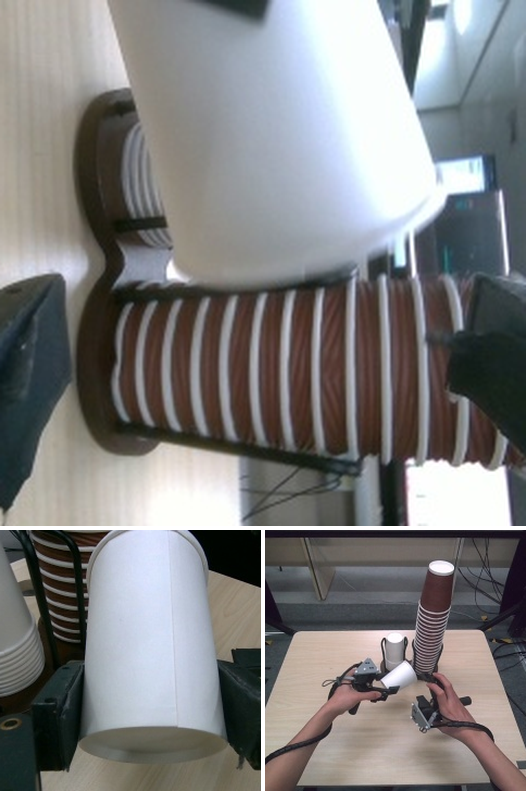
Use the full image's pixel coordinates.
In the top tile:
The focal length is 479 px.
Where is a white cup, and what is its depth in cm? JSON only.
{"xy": [270, 132], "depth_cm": 10.2}
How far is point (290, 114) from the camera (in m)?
0.101
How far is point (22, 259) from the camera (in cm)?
21.1
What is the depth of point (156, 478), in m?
0.354
